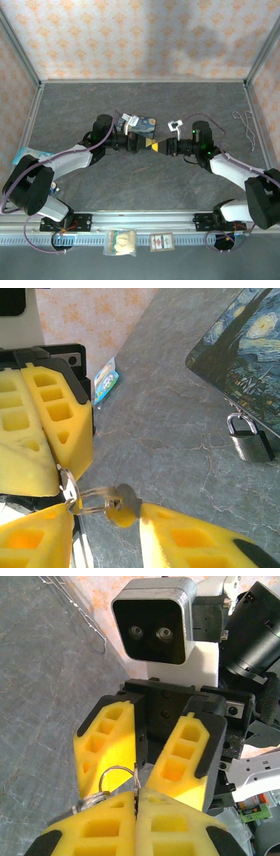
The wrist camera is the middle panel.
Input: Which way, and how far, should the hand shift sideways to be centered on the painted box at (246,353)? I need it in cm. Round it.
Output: Something like 12 cm right.
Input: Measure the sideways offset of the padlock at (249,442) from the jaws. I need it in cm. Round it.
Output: Just about 13 cm right.
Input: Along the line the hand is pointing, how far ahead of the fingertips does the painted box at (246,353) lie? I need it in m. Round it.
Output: Still 0.13 m.
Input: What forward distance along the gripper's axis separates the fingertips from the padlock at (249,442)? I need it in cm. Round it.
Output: About 11 cm, forward only.
